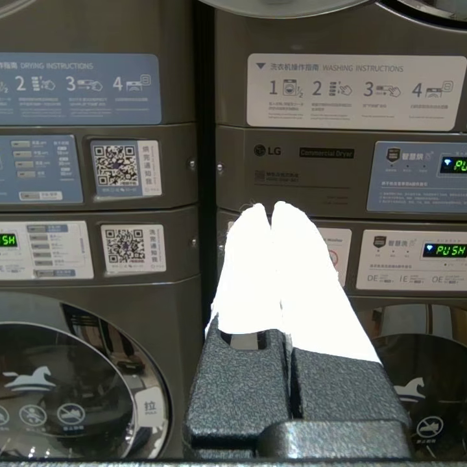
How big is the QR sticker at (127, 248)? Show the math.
Real size ≈ 9.8 cm
Edges: (104, 249), (164, 247)
Apparent size = √((164 − 104)² + (249 − 247)²) = 60 px
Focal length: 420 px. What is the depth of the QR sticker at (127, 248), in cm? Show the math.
Distance = focal length × real size / apparent size = 420 × 9.8 / 60 = 68.6 cm
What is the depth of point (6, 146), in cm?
61.2
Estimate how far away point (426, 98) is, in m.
0.562
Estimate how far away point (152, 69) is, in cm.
58.5
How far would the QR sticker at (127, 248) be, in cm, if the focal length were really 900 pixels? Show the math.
Distance = focal length × real size / apparent size = 900 × 9.8 / 60 = 147.0 cm
